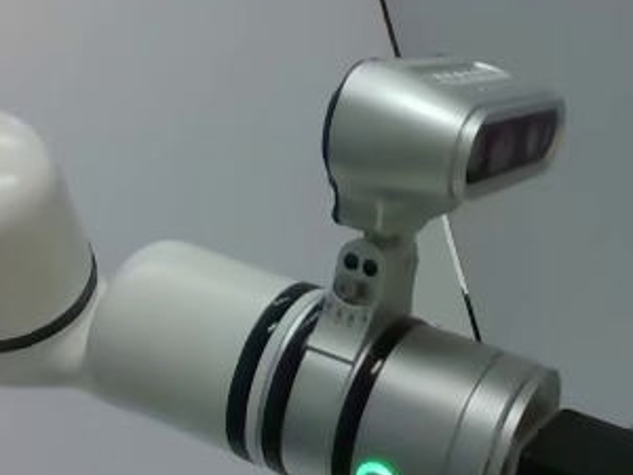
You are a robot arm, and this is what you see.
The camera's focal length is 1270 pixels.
The spot at (490, 220) lies at roughly 933mm from the camera.
The spot at (233, 104) appears at a camera distance of 946mm.
Measured point to point, the spot at (32, 433) and the spot at (256, 176) are 240mm apart.
The distance of the spot at (233, 104) from the spot at (490, 220) is about 207mm.
The estimated depth of the spot at (205, 157) from the camera is 933mm.
In this image, the depth of the spot at (513, 34) is roughly 861mm.
The distance from the camera to the spot at (577, 275) comes out to 855mm.
